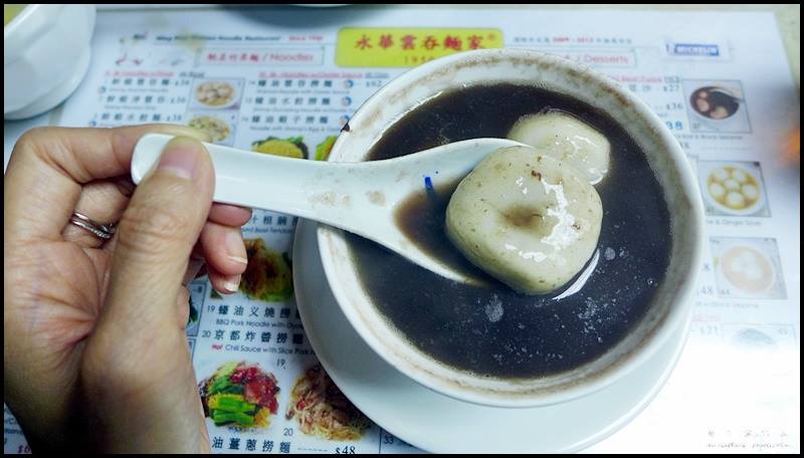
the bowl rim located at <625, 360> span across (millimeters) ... 107
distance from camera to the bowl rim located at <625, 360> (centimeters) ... 21.7
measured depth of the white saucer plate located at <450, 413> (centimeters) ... 24.7
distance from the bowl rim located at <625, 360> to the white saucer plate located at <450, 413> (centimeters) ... 5.9
